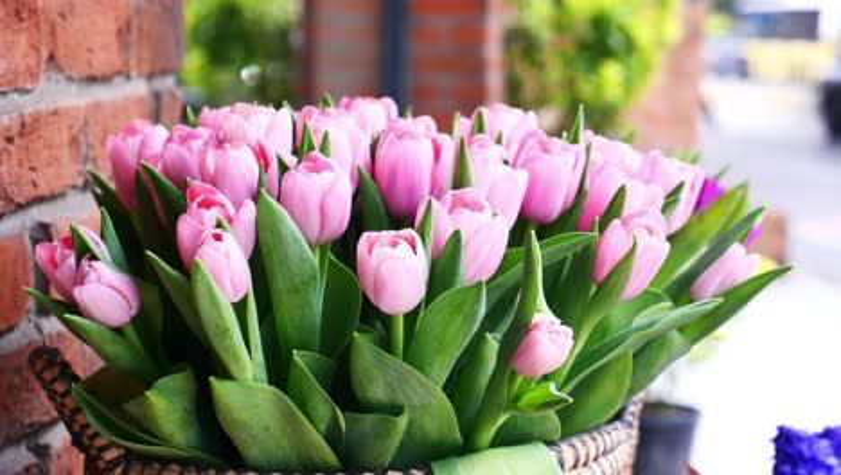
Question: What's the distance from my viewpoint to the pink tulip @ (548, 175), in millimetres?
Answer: 1309 mm

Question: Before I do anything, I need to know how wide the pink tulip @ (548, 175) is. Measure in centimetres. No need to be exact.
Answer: 5 cm

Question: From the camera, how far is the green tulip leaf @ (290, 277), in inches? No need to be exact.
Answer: 48 in

